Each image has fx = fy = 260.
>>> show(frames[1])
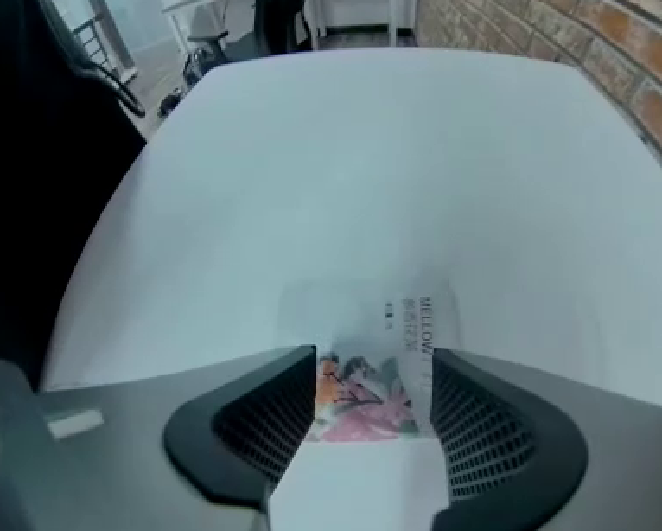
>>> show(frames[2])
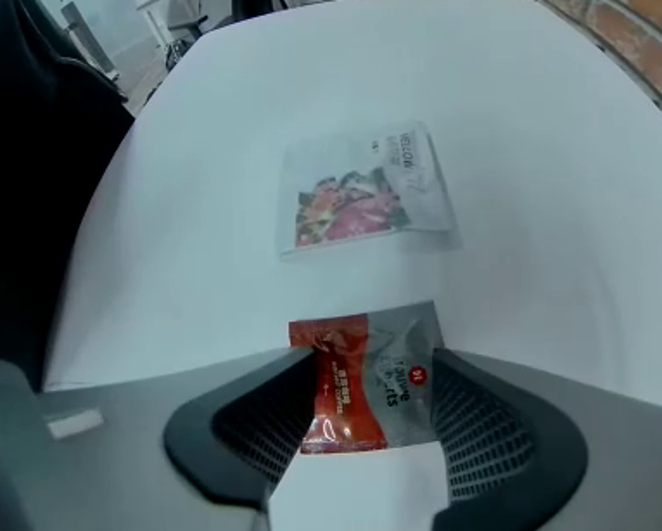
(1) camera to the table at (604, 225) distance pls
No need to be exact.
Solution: It's about 11 cm away.
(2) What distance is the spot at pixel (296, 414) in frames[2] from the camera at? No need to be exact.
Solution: 9 cm, roughly.
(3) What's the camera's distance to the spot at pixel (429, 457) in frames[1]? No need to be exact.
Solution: Looks like 11 cm.
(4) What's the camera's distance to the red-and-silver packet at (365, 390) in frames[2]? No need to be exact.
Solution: About 11 cm from the camera.
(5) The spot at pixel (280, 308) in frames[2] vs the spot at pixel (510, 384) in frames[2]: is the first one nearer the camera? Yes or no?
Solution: no
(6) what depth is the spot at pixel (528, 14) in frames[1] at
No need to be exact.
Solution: I'd estimate 30 cm.
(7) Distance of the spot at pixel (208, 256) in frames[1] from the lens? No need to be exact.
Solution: That's 19 cm.
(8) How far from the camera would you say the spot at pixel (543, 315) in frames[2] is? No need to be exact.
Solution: 11 cm.
